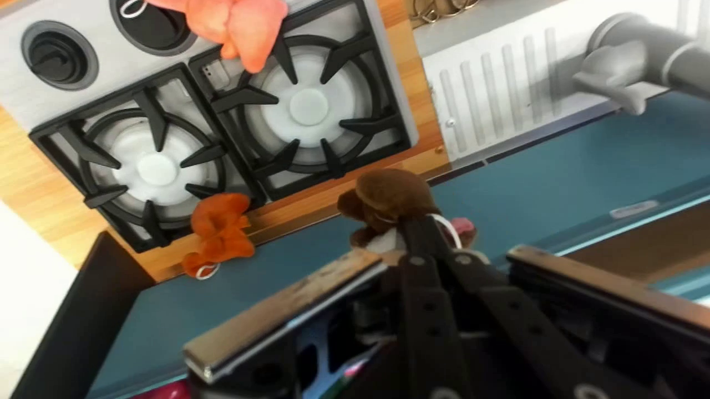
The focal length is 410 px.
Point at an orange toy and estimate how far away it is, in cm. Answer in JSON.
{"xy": [220, 220], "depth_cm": 34.2}
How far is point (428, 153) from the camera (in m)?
0.384
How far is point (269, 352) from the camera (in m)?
0.092
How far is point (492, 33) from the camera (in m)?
0.328
